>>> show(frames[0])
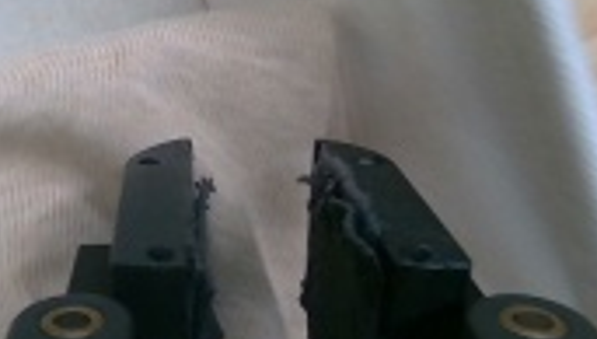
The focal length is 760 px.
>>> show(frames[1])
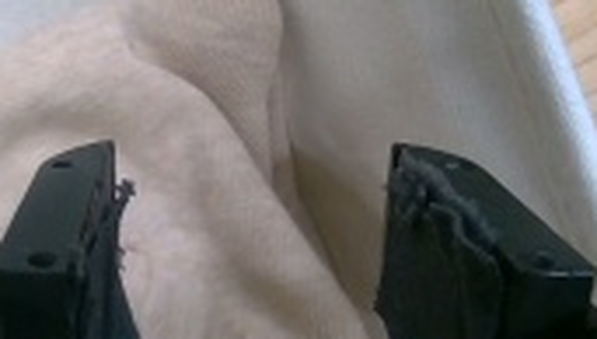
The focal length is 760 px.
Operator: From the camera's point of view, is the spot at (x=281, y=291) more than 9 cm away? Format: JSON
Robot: {"result": true}
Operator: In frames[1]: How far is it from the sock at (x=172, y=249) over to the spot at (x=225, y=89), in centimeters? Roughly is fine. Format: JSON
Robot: {"result_cm": 3}
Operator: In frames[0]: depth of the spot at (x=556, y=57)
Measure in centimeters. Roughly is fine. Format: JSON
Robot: {"result_cm": 10}
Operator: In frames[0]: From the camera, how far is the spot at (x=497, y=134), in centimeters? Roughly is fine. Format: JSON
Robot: {"result_cm": 11}
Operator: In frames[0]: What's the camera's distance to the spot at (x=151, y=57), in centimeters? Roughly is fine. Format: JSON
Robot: {"result_cm": 14}
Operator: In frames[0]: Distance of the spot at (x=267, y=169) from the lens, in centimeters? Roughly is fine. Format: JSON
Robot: {"result_cm": 14}
